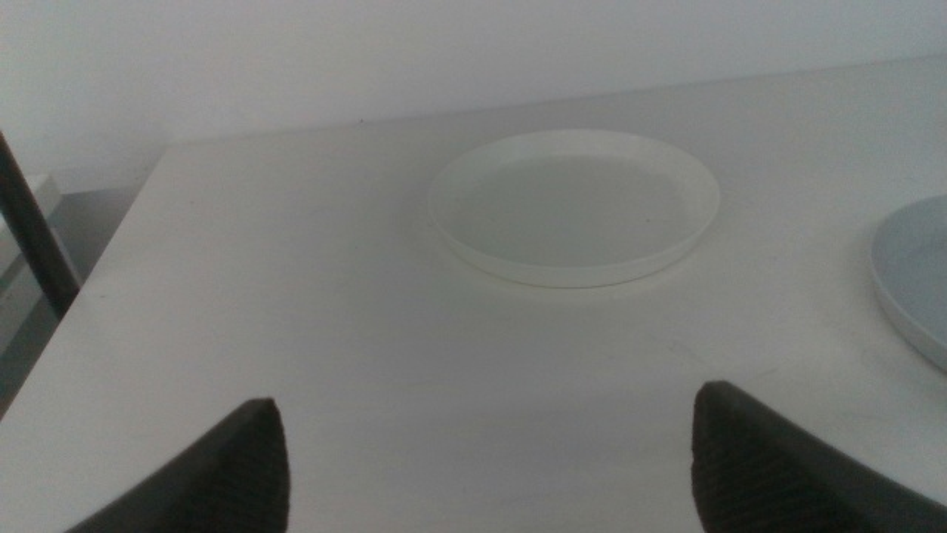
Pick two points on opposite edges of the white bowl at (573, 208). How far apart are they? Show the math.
Actual span ≈ 18.3 cm
Edge pixels: (429, 208), (716, 208)
Span in pixels = 716 − 429 = 287 px
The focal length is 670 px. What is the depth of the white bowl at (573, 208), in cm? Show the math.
Depth = focal length × actual span / span in pixels = 670 × 18.3 / 287 = 42.7 cm
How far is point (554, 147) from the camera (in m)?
0.51
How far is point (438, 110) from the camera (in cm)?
60.8
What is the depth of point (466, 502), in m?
0.27
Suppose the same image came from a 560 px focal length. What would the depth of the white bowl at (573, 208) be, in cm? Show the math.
Depth = focal length × actual span / span in pixels = 560 × 18.3 / 287 = 35.7 cm
